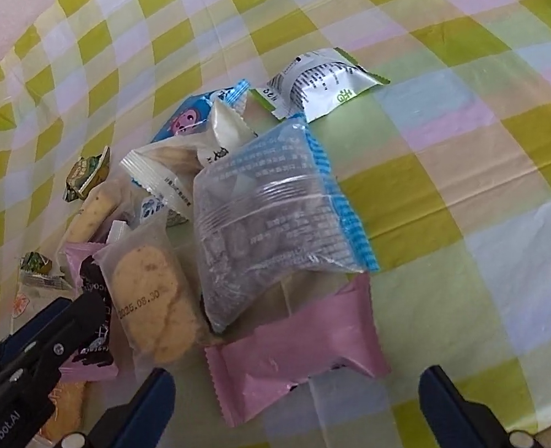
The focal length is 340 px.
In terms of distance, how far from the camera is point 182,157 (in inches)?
6.75

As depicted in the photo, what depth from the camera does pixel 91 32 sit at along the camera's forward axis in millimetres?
402

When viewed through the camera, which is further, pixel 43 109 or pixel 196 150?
pixel 43 109

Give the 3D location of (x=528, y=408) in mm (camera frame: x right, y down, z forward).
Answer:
(99, 67, 90)

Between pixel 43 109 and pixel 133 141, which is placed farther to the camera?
pixel 43 109

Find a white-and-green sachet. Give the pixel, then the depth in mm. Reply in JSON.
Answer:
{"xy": [321, 81], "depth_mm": 184}

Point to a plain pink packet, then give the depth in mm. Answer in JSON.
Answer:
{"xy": [299, 353], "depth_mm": 117}

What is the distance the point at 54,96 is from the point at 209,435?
20.09 inches

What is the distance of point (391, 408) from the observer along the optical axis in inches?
4.51

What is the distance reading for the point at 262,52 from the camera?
275 millimetres

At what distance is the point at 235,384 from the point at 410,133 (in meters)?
0.156

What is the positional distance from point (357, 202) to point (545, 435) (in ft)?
0.459

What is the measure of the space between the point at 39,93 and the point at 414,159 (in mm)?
542

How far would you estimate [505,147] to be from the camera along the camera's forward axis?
0.476 ft

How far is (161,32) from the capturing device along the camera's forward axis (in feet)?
1.226

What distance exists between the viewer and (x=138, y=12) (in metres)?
0.390

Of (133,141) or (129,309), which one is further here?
(133,141)

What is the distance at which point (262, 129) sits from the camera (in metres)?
0.217

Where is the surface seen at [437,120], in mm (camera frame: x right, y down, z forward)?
(88, -61, 169)
